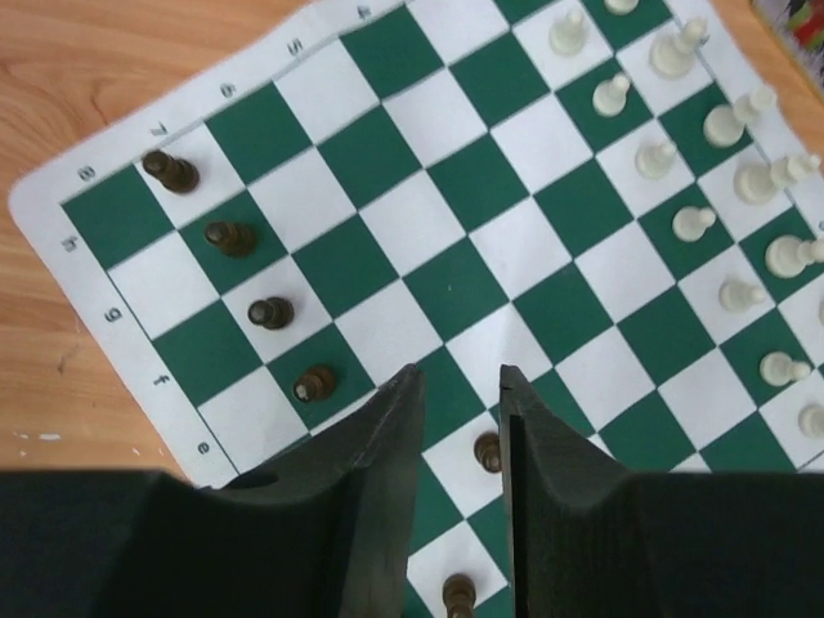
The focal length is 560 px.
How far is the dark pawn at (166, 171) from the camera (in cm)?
23.7
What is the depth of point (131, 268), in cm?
25.3
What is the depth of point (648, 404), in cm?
26.9
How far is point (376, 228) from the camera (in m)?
0.262
